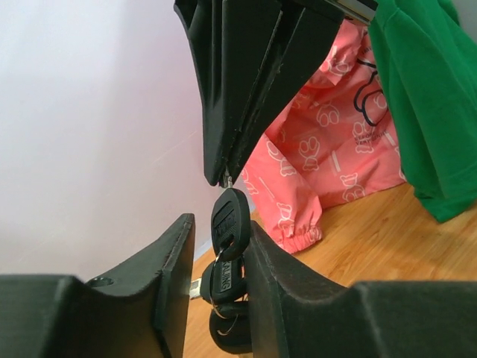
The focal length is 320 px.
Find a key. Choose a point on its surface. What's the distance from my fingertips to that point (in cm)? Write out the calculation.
Where the fingertips would meet: at (220, 222), depth: about 14.9 cm
Key: at (230, 212), depth: about 12.7 cm
Forward = object depth - fingertip depth = 12.7 - 14.9 = -2.2 cm
Right of the fingertips: about 0.4 cm
Down from the fingertips: about -0.7 cm
Distance = sqrt(forward^2 + right^2 + down^2) = sqrt((-2.2)^2 + 0.4^2 + (-0.7)^2) = 2.3 cm
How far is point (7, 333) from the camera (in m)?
0.031
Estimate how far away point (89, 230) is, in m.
0.674
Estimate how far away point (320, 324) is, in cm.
4.5
